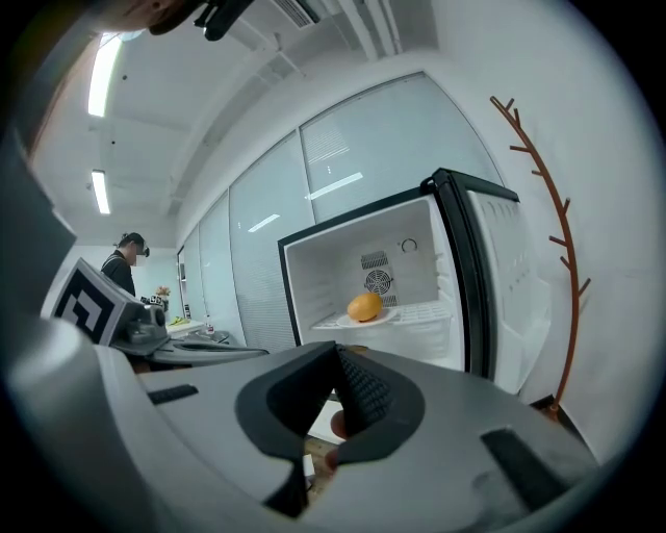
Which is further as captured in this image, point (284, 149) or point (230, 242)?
point (230, 242)

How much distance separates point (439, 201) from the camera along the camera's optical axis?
23.5 centimetres

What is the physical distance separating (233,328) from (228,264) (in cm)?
70.8

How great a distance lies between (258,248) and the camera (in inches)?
49.15

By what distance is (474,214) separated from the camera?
0.193 m

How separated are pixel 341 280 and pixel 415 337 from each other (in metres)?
0.314

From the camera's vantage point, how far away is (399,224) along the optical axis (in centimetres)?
35.1

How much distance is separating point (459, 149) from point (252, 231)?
158.0 cm

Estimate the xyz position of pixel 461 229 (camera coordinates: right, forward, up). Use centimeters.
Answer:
(19.4, 20.0, 5.0)

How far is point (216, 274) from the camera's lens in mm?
1675

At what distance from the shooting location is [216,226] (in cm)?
168.9

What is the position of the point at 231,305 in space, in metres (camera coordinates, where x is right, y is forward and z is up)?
(-1.117, 1.492, -0.469)

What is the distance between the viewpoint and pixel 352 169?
0.849m

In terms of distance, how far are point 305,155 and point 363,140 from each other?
1.460 feet

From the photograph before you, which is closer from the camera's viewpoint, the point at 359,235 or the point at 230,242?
the point at 359,235

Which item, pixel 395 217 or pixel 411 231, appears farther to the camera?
pixel 411 231

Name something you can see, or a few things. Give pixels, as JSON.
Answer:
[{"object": "person", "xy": [125, 264]}]

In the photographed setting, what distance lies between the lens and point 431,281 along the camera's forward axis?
42.0 centimetres
